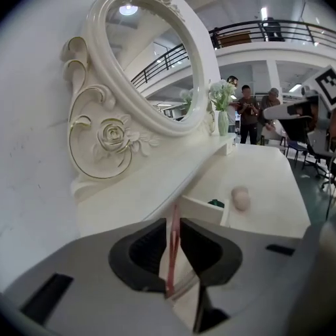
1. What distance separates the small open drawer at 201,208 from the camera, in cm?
15.4 cm
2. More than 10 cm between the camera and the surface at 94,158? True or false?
true
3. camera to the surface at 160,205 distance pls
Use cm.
12.8 cm
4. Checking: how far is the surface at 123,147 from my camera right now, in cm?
19.3 cm
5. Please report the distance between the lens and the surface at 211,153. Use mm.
278 mm
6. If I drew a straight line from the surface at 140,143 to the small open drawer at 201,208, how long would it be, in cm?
19.6 cm
